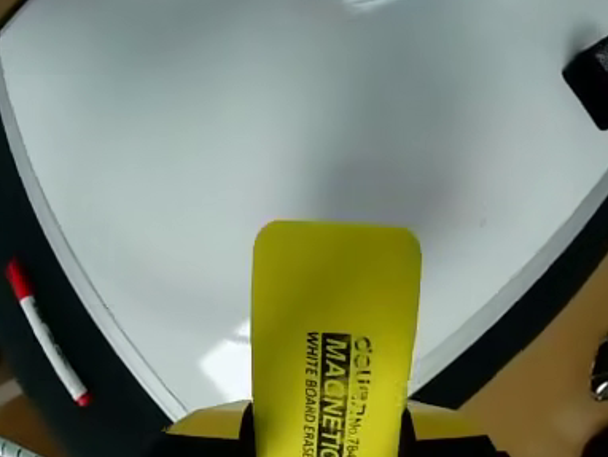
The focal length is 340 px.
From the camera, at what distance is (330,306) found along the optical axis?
0.085m

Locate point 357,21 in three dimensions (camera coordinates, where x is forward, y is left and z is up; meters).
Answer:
(0.226, -0.038, 0.164)

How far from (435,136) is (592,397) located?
1.631 metres

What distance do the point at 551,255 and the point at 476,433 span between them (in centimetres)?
21.8

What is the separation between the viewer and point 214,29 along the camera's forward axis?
0.228 metres

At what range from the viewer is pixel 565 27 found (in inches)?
8.87

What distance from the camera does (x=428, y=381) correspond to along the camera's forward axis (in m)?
0.216

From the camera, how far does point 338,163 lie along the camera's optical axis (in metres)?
0.221

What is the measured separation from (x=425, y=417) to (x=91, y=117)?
0.972ft

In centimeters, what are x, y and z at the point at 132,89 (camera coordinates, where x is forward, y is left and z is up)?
(22.7, 13.7, 11.2)

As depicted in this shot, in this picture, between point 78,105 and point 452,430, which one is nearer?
point 452,430

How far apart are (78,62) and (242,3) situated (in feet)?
0.518

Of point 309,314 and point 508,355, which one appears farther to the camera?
point 508,355

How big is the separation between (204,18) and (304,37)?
0.285 ft

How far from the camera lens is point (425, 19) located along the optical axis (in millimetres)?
226

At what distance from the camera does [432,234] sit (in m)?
0.218

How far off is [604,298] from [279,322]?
1.574 metres

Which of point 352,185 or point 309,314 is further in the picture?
point 352,185

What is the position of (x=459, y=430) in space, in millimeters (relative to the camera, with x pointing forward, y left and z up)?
(70, -41, -53)

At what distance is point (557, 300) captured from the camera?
0.218 metres

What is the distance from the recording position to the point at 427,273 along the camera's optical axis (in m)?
0.217
